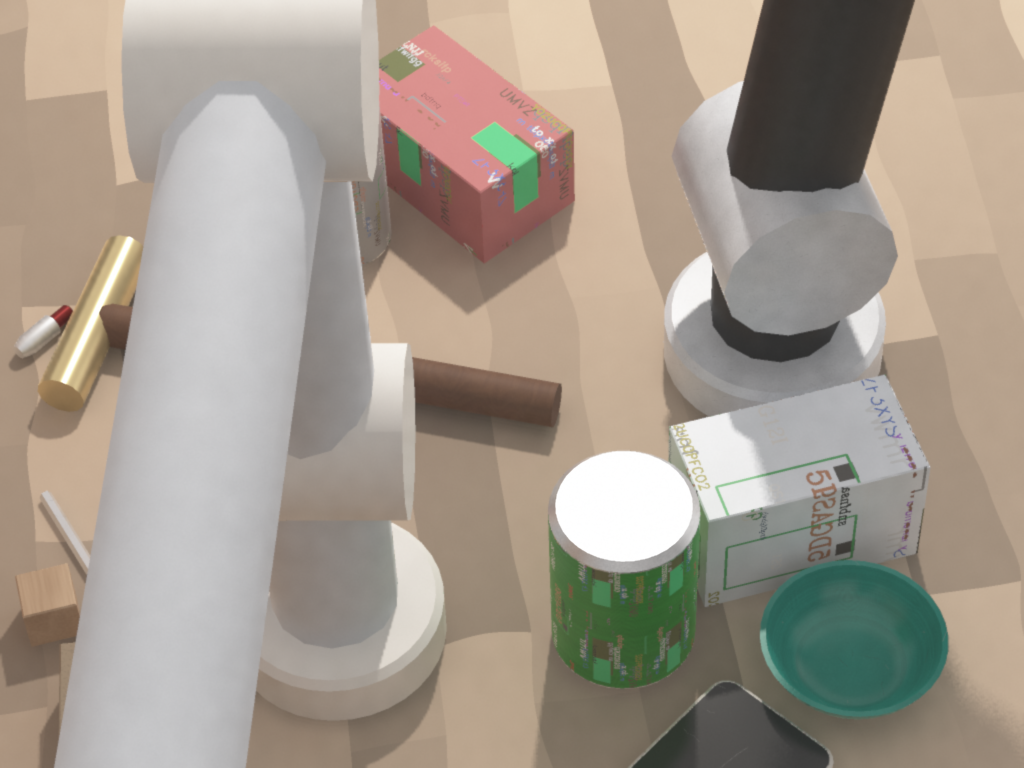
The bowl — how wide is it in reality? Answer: About 0.09 meters
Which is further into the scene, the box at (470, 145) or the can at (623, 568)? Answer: The box
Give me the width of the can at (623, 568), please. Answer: About 0.07 meters
